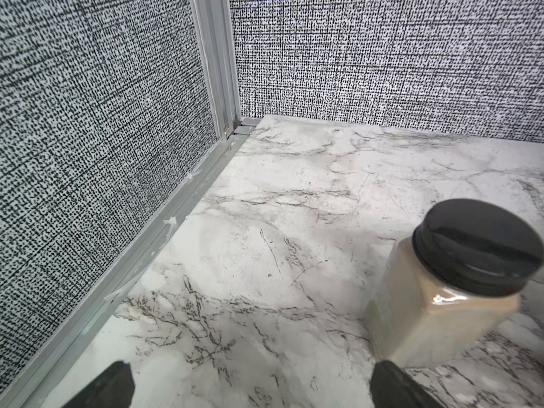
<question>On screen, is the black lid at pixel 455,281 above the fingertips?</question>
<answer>yes</answer>
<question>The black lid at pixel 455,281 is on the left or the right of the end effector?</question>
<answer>right</answer>
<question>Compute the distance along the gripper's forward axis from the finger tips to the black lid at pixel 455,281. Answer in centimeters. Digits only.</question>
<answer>2</answer>
